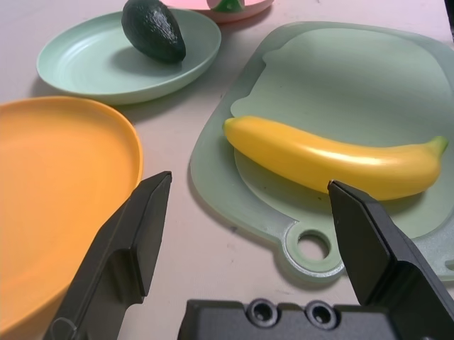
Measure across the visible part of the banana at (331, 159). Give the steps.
Real size ≈ 13.1 cm
Edges: (236, 149), (439, 171)
Apparent size = √((439 - 236)² + (171 - 149)²) = 204 px
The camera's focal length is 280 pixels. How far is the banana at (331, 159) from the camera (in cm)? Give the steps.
Depth = focal length × real size / apparent size = 280 × 13.1 / 204 = 18.0 cm
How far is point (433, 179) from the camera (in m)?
0.173
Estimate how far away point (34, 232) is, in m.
0.185
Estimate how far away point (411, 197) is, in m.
0.183
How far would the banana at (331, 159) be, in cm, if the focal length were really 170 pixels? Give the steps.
Depth = focal length × real size / apparent size = 170 × 13.1 / 204 = 10.9 cm
